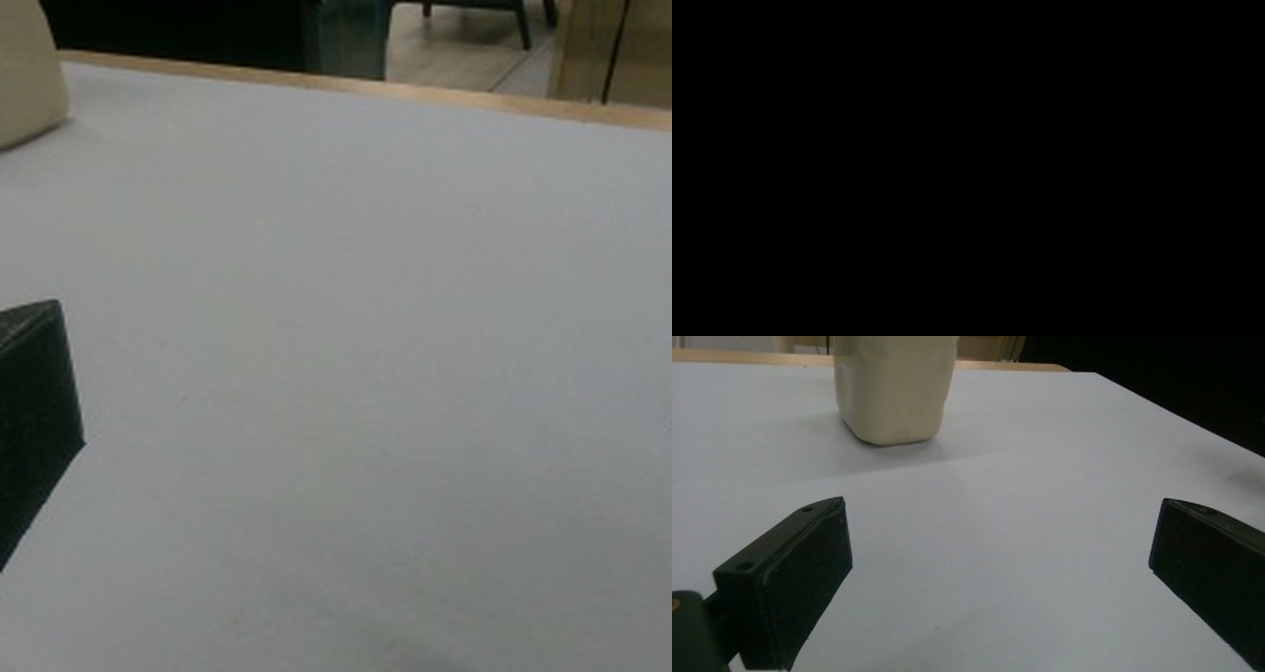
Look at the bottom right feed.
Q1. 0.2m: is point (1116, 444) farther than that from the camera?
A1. Yes

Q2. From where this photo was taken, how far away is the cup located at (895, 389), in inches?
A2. About 9.0in.

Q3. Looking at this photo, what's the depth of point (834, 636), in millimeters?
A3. Looks like 142mm.

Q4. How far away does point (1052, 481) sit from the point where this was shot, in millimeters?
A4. It's 292mm away.

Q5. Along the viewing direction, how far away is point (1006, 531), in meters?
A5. About 0.223m from the camera.

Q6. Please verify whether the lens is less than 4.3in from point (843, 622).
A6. No

